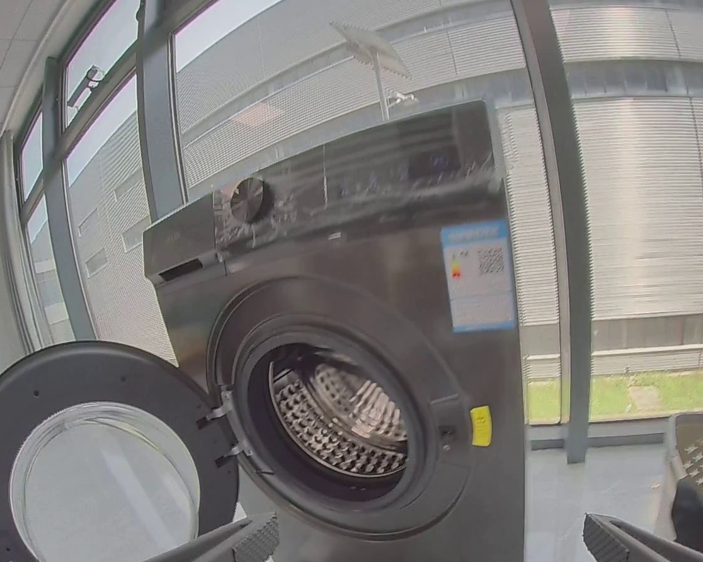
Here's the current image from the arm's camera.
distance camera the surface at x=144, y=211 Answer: Around 147.1 centimetres
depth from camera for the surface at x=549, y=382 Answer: Around 87.4 centimetres
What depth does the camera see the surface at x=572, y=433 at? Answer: Around 72.2 centimetres
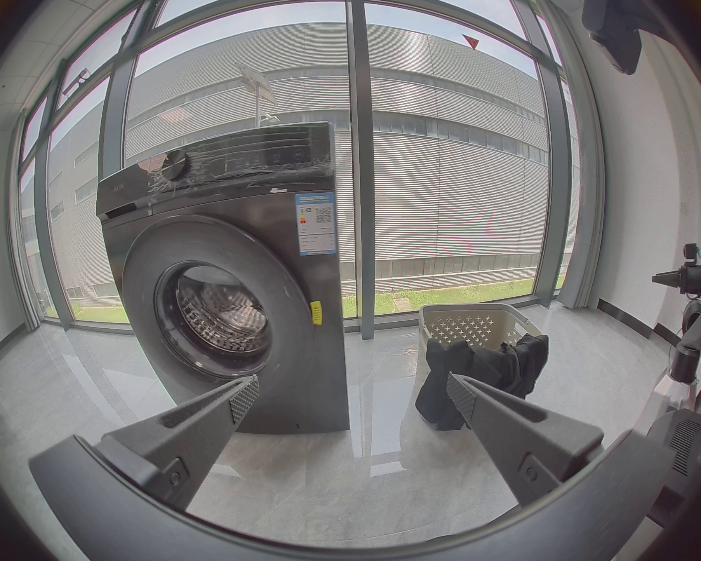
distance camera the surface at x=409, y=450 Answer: Around 50.3 centimetres
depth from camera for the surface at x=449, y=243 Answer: Around 109.8 centimetres
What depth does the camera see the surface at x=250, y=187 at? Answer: Around 30.1 centimetres
